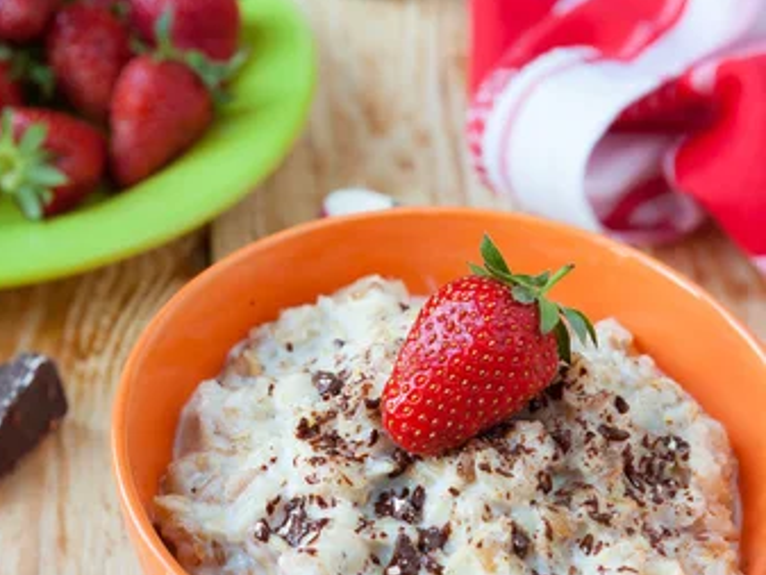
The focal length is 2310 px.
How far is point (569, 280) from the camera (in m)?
0.49
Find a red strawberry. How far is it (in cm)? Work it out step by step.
Position in the image: (478, 355)
Opposite edges: (392, 437), (571, 264)
Span in the image = √((571 - 392)² + (437 - 264)²) = 249 px
True span ≈ 4.6 cm
Distance = focal length × true span / span in the image = 2310 × 4.6 / 249 = 42.7 cm
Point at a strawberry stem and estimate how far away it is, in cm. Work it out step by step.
Position in the image: (537, 298)
Opposite edges: (480, 246), (596, 342)
Span in the image = √((596 - 480)² + (342 - 246)²) = 151 px
True span ≈ 2.8 cm
Distance = focal length × true span / span in the image = 2310 × 2.8 / 151 = 42.8 cm
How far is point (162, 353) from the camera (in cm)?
46.3
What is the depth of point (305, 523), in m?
0.42
